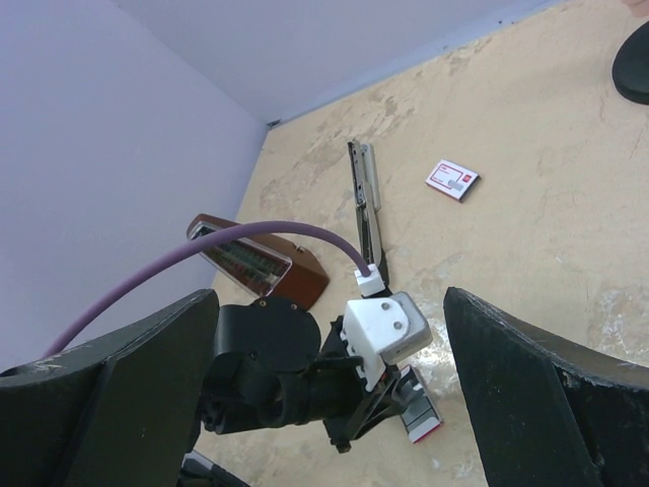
From the viewpoint of this photo, the point at [49, 25] is 0.71 meters away.
Of the point at [405, 268] and the point at [110, 355], the one nearer the lens is the point at [110, 355].
From the lens, the point at [159, 144] is about 0.84 meters away.
